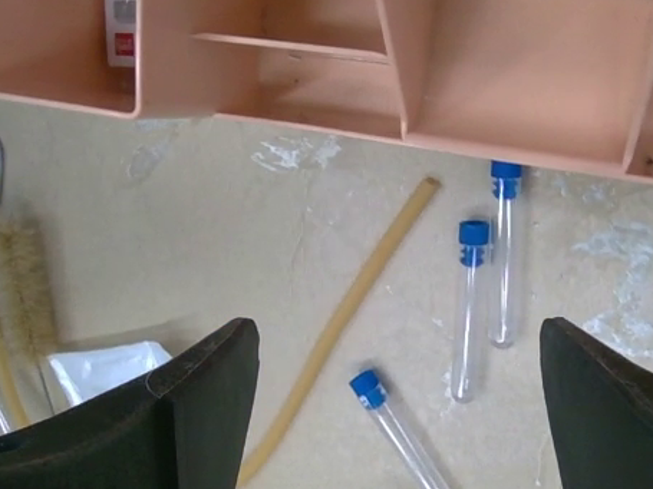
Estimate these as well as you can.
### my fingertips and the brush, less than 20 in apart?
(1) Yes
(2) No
1

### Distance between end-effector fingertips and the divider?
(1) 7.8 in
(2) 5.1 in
2

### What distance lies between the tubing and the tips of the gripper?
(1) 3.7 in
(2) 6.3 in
2

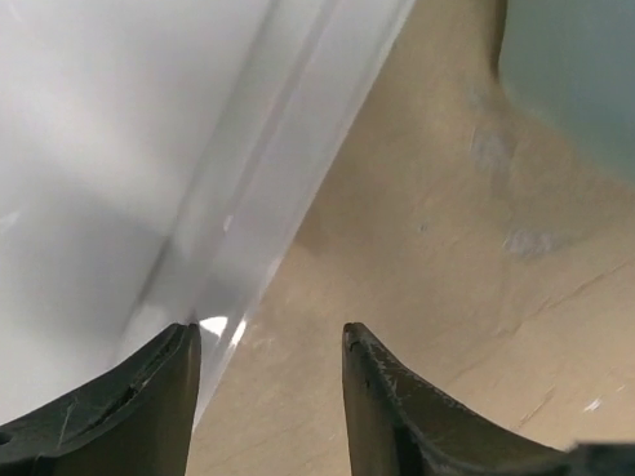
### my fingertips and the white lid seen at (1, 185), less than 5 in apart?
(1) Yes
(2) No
1

